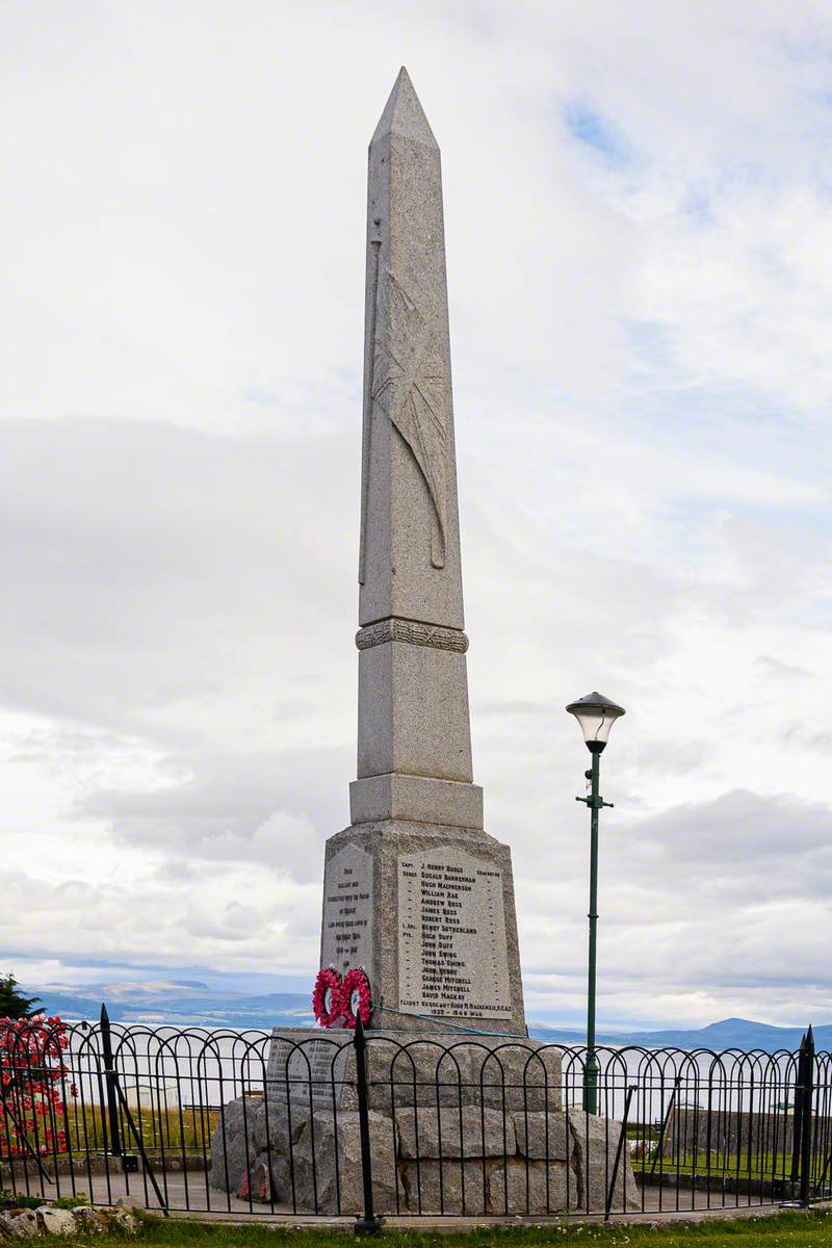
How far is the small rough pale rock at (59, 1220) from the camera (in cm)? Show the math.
Endpoints: (41, 1221), (76, 1221)
Actual size ≈ 22.5 cm
Size in the image = 76 − 41 = 35 px
Focal length ≈ 1490 px
Distance from the camera = focal length × actual size ÷ size in the image = 1490 × 22.5 ÷ 35 = 957.9 cm
